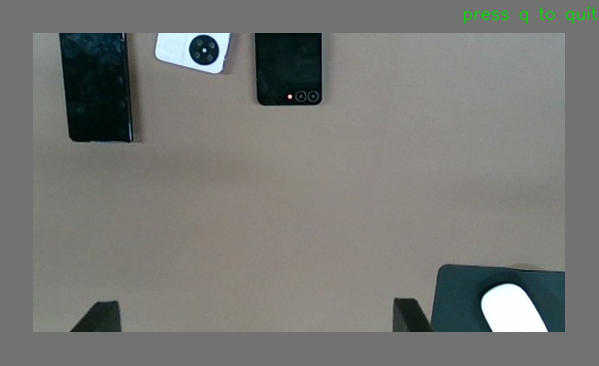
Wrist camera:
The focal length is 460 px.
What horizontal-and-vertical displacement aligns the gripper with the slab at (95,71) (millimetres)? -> 201 millimeters to the left, 101 millimeters up
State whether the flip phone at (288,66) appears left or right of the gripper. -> right
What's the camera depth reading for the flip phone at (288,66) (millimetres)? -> 492 millimeters
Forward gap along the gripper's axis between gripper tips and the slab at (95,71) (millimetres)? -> 345 millimeters
